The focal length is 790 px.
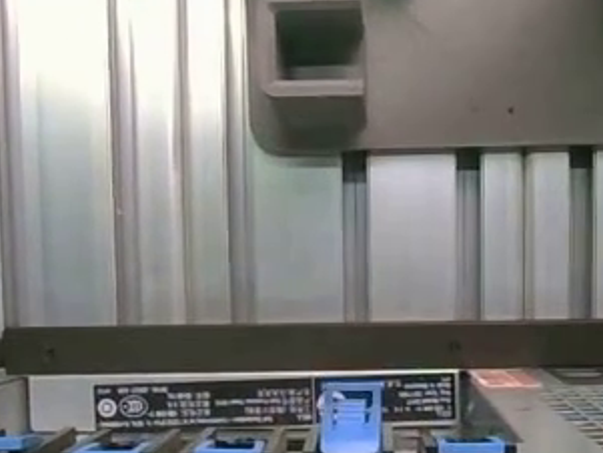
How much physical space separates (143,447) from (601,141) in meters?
0.198

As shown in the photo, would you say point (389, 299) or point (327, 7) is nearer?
point (327, 7)

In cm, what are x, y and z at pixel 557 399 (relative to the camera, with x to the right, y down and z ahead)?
(6.5, 4.4, 19.2)

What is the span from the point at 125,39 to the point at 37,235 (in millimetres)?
74

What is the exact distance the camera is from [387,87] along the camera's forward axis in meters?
0.275

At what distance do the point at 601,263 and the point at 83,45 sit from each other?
19.5 cm

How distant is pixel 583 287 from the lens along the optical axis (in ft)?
0.884

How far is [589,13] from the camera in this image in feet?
0.885

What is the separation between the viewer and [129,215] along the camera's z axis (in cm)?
28.5

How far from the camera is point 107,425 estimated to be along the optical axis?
0.870 ft

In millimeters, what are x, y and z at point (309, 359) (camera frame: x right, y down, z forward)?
(3, 44, 261)

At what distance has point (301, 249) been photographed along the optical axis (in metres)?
0.279

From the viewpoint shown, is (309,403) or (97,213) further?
(97,213)

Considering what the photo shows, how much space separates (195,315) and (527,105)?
0.136m

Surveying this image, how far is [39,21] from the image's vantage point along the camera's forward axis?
0.292 m

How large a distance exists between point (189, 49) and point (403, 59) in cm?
7.4

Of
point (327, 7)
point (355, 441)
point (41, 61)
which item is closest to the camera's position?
point (355, 441)

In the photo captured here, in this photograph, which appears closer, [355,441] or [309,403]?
[355,441]

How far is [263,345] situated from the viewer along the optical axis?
0.864 feet

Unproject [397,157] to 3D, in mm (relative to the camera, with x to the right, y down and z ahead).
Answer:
(34, -24, 278)

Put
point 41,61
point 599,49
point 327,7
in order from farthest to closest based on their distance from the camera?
point 41,61 → point 599,49 → point 327,7

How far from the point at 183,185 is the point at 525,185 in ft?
0.391

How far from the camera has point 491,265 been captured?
273 millimetres
